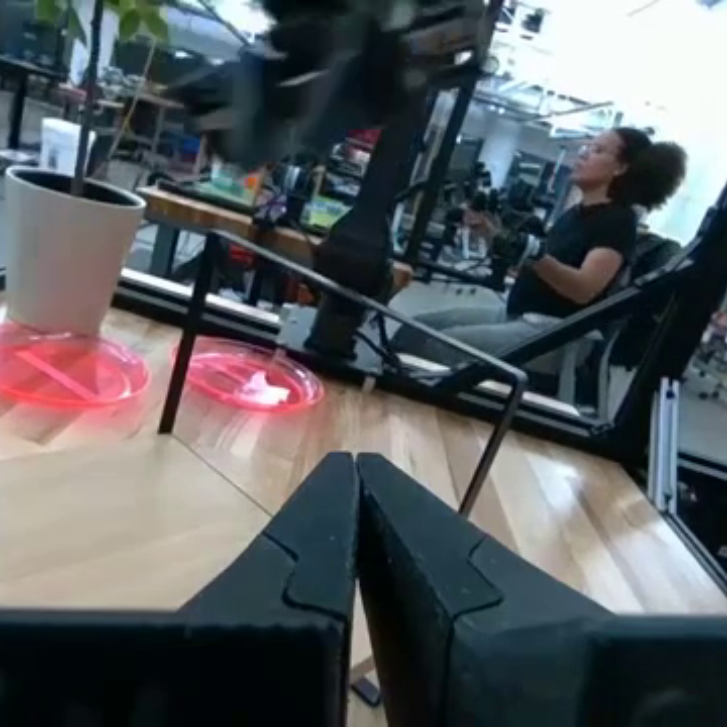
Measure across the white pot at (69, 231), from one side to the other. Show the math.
True size ≈ 10.2 cm
Edges: (11, 242), (121, 268)
Size in the image = √((121 - 11)² + (268 - 242)²) = 113 px
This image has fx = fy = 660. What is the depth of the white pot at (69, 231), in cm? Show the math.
Distance from the camera = focal length × true size / size in the image = 660 × 10.2 / 113 = 59.6 cm
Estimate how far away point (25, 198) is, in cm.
58.8
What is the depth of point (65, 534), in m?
0.31
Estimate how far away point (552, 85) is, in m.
4.57
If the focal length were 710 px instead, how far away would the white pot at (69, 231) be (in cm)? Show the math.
Distance from the camera = focal length × true size / size in the image = 710 × 10.2 / 113 = 64.1 cm
